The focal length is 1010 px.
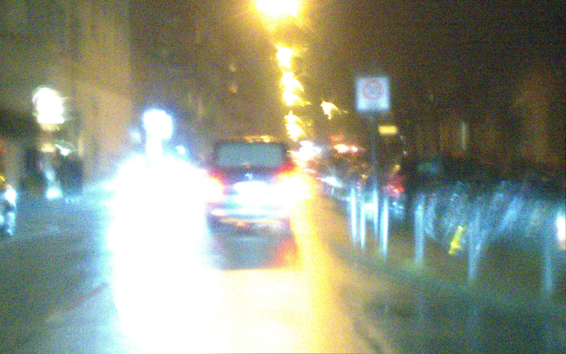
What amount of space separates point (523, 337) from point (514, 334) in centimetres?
20

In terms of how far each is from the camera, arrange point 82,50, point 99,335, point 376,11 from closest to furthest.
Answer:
point 99,335 < point 376,11 < point 82,50

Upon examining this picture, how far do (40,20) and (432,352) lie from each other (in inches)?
1108

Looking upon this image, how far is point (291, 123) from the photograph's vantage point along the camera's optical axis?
18719 mm

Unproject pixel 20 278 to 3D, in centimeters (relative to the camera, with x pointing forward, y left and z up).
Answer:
(1246, 322, -128)

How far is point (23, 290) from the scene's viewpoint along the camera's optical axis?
11475 millimetres

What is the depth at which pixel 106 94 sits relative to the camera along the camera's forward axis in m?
46.9

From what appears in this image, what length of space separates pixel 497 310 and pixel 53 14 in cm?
2636

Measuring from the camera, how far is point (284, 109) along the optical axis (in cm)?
1846

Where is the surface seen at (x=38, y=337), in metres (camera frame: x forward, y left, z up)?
(8.52, 2.05, -1.38)

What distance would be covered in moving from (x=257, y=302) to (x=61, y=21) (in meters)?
27.0

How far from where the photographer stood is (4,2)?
108ft

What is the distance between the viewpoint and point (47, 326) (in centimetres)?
901

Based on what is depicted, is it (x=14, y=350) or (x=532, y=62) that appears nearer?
(x=14, y=350)

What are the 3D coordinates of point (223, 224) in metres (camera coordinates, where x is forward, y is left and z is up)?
(20.05, 1.15, -1.01)

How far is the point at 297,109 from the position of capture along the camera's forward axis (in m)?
18.6

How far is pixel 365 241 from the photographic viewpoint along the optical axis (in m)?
18.5

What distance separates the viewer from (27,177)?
3480 centimetres

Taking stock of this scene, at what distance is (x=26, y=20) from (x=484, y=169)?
2137 centimetres

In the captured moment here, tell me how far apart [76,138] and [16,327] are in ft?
106

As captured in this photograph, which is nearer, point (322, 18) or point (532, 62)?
point (322, 18)

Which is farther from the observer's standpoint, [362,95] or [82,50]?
[82,50]

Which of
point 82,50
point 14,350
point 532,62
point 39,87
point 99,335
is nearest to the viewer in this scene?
point 14,350
